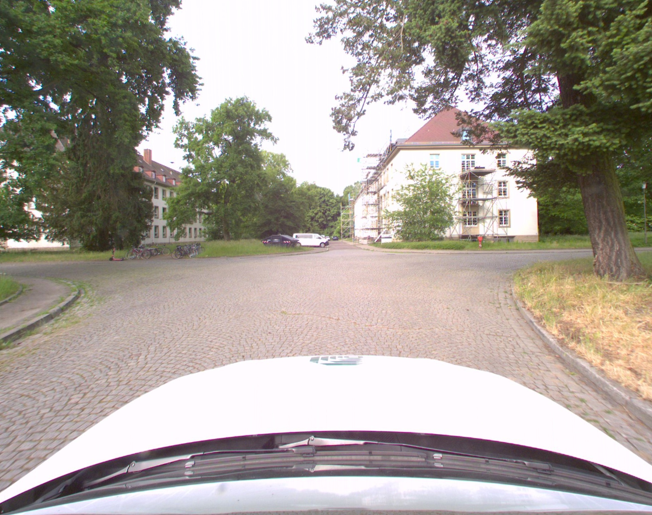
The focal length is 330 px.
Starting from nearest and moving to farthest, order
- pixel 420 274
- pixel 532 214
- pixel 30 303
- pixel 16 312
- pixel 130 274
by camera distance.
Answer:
pixel 16 312 → pixel 30 303 → pixel 420 274 → pixel 130 274 → pixel 532 214

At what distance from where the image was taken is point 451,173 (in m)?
38.8

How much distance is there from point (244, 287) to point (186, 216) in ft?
124

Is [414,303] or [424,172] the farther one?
[424,172]

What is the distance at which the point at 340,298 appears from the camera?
7.74 meters

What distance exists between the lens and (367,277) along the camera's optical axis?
1169 cm

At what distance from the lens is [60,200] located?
1131 inches

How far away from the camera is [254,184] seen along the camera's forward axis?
46.2 metres

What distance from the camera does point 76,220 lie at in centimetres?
2892

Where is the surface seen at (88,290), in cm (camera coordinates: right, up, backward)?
(-772, -104, -1092)

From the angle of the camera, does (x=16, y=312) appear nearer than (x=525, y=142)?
No

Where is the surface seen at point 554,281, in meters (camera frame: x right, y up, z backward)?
(5.08, -0.52, -7.25)

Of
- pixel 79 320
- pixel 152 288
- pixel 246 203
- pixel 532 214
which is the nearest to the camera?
pixel 79 320

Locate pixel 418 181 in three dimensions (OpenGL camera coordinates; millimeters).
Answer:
(11151, 9094, -38899)

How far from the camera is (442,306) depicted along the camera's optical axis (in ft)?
22.3

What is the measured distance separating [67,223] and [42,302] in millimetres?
25571

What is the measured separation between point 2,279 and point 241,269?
8.07 metres

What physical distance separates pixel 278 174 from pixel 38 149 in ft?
209

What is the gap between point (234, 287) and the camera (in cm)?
995

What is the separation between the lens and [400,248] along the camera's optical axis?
3225 centimetres

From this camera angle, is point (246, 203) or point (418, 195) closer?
point (418, 195)

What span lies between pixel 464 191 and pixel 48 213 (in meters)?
42.5

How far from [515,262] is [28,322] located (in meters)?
18.7
